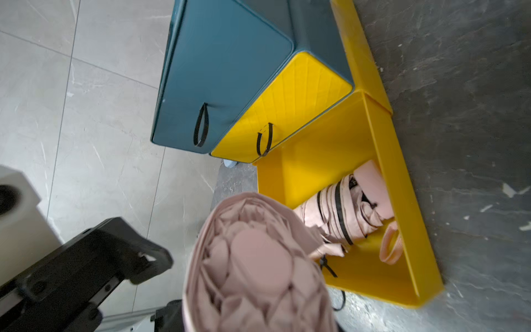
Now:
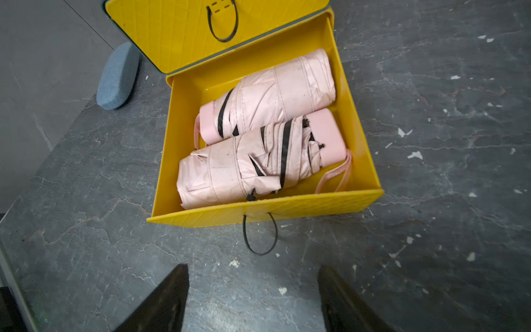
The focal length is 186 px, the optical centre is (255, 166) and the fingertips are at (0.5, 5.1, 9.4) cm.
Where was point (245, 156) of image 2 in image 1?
[311, 227]
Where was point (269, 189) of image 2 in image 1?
[334, 253]
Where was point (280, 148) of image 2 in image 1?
[336, 214]
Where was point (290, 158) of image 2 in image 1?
[347, 223]
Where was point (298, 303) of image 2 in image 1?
out of view
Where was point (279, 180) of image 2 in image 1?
[341, 245]
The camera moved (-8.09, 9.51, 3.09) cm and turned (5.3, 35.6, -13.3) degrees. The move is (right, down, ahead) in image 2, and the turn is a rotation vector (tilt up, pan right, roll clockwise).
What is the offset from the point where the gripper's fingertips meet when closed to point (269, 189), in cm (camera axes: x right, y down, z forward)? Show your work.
In image 1: (334, 253)
Lens distortion: small
With the camera's turn undone = (334, 253) rotated by (-5.3, -35.6, 13.3) degrees = (190, 275)
Shift in y = 275 - 189 = 86 px
Pixels from centre = 275 - 166 = 109 px
Depth = (focal length * move down - pixels from centre * move ahead) / shift = (186 * 9.51 - 109 * 3.09) / 86 = (1768.86 - 336.81) / 86 = 1432.05 / 86 = 16.7 cm
Right of the camera = (x - centre x) * depth / focal length = (269 - 255) * 16.7 / 186 = 1.3 cm
Down from the camera = (y - centre y) * depth / focal length = (189 - 166) * 16.7 / 186 = 2.1 cm
Offset = (right, down, depth) - fingertips = (1.3, 2.1, 16.7) - (0.5, 5.1, 9.4) = (0.8, -3.0, 7.3) cm
Between the fingers? no
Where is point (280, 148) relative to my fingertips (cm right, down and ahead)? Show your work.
In image 1: (336, 214)
Lens distortion: small
With the camera's turn undone = (336, 214) rotated by (-5.3, -35.6, 13.3) degrees = (202, 234)
Shift in y = 234 - 148 = 86 px
Pixels from centre = 234 - 166 = 68 px
Depth = (focal length * move down - pixels from centre * move ahead) / shift = (186 * 9.51 - 68 * 3.09) / 86 = (1768.86 - 210.12) / 86 = 1558.74 / 86 = 18.1 cm
Right of the camera = (x - centre x) * depth / focal length = (280 - 255) * 18.1 / 186 = 2.4 cm
Down from the camera = (y - centre y) * depth / focal length = (148 - 166) * 18.1 / 186 = -1.8 cm
Offset = (right, down, depth) - fingertips = (2.4, -1.8, 18.1) - (0.5, 5.1, 9.4) = (1.9, -6.9, 8.7) cm
Between the fingers? no
